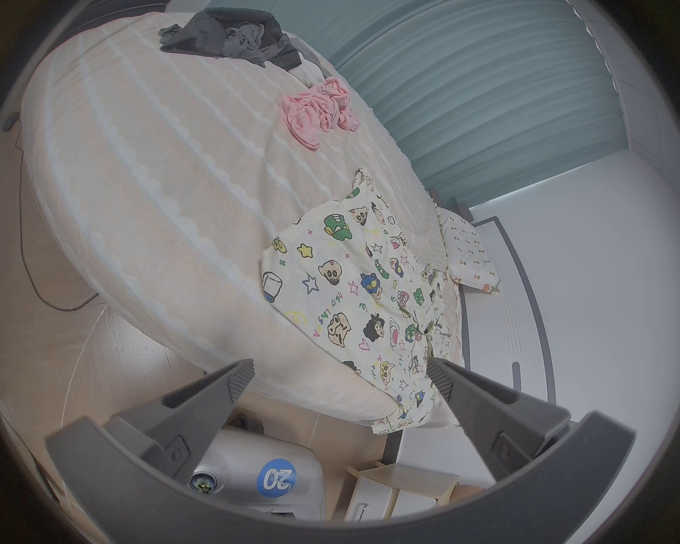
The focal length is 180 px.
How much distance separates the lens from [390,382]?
0.299 meters

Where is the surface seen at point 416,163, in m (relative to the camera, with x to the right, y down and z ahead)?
(0.678, -0.945, 1.388)

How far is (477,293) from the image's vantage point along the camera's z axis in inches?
39.14

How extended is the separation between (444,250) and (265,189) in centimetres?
106.4

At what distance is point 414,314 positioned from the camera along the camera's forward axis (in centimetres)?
42.8

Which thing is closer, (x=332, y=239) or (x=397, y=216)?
(x=332, y=239)

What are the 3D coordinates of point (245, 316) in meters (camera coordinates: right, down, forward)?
(-0.094, 0.045, 0.170)

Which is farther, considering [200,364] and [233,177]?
[233,177]

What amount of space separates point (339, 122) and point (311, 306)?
552 mm

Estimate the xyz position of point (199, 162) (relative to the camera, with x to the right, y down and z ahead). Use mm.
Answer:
(-164, -128, 163)

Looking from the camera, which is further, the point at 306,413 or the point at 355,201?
the point at 306,413

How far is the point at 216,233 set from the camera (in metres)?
0.167

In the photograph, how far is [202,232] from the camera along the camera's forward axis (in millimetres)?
156

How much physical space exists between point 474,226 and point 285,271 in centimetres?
168.6

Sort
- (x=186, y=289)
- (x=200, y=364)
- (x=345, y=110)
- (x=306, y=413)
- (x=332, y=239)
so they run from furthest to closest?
1. (x=306, y=413)
2. (x=345, y=110)
3. (x=332, y=239)
4. (x=200, y=364)
5. (x=186, y=289)

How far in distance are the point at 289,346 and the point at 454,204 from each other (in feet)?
6.333

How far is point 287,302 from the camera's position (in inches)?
7.51

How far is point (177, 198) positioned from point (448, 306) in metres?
0.959

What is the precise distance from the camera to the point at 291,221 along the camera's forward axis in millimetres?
244

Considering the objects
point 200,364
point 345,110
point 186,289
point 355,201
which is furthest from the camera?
point 345,110

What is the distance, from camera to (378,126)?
891mm

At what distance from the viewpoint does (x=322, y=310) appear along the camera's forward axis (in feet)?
0.756
